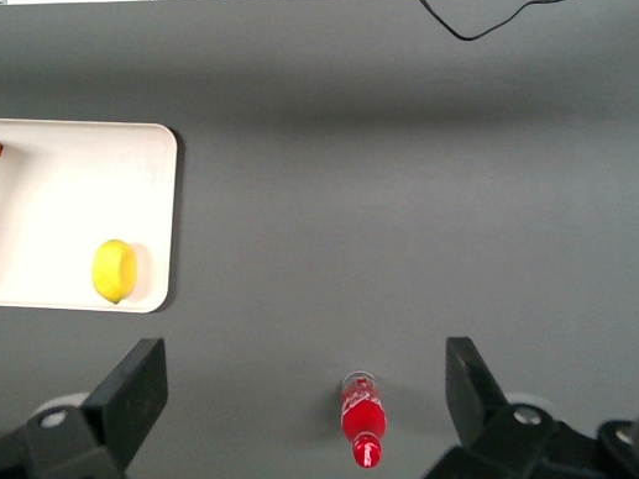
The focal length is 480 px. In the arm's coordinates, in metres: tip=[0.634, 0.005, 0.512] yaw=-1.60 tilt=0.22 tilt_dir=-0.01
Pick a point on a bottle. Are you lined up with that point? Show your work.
Bottle: pixel (362, 411)
Where the gripper would land: (328, 256)
Gap right in the picture ≈ 0.038 m
Gap up in the picture ≈ -0.165 m
Picture right, in the arm's axes = (cos(yaw), sin(yaw)) = (cos(-1.60), sin(-1.60)) = (-0.029, -1.000)
Picture up, in the arm's axes = (-sin(yaw), cos(yaw)) = (1.000, -0.029)
Move = gap right × picture right + gap up × picture up = 0.038 × (-0.029, -1.000) + (-0.165) × (1.000, -0.029) = (-0.166, -0.033) m
Target = tip + move = (0.634, 0.005) + (-0.166, -0.033) = (0.468, -0.028) m
Distance to move = √((-0.166)² + (-0.033)²) = 0.169 m
Lined up (within 0.02 m)? 0.169 ≥ 0.02, so no
